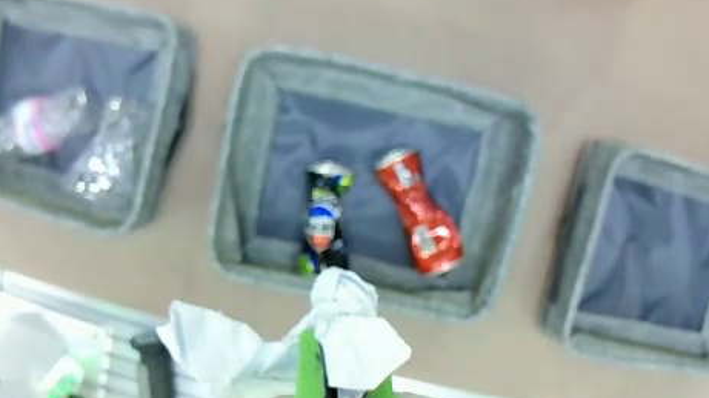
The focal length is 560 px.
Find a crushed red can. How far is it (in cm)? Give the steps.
Pixel: (432, 234)
Edge pixels: (395, 149), (447, 271)
Size in pixels = sqrt((447 - 395)**2 + (271 - 149)**2) = 133 px
Actual size ~ 13.1 cm
Distance from the camera = focal length * actual size / size in pixels = 560 * 13.1 / 133 = 55.2 cm
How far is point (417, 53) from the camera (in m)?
0.56
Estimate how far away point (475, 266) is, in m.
0.58
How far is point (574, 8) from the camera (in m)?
0.54
